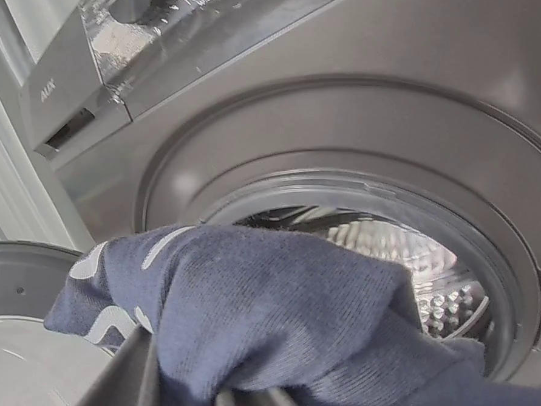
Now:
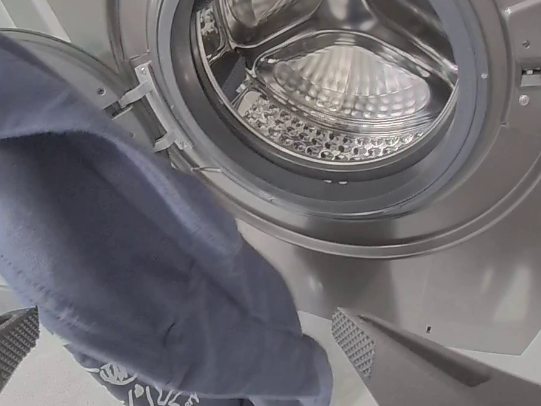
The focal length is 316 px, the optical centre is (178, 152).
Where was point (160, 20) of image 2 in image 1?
hidden
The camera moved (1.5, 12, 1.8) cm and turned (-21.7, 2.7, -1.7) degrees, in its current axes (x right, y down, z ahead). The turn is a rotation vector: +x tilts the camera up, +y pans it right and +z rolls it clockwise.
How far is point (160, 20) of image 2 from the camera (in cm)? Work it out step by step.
In image 1: hidden, so can't triangulate
Depth ≈ 31.7 cm
